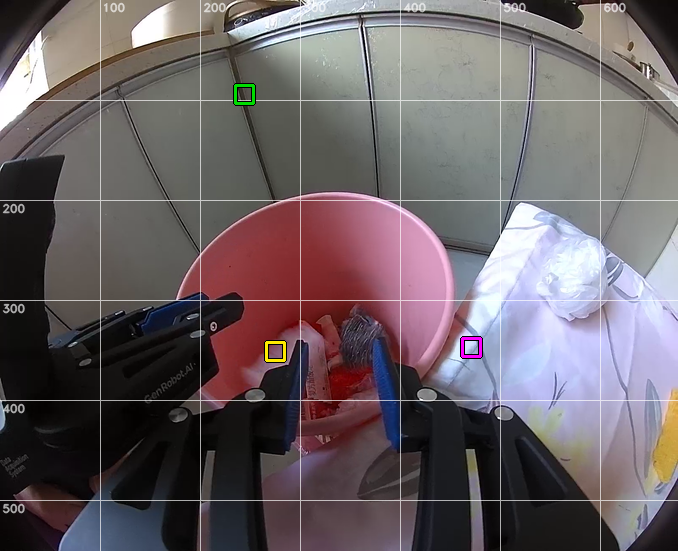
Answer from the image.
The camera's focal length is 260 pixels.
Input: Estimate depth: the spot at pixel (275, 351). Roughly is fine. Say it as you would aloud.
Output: Three hundred twenty millimetres.
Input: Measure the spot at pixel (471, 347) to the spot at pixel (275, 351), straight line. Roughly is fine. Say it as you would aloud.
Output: Two hundred fifty millimetres.
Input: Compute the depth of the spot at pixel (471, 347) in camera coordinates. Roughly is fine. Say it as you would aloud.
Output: One hundred thirty-six millimetres.
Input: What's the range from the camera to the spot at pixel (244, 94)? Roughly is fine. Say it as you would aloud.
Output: Five hundred eighty millimetres.
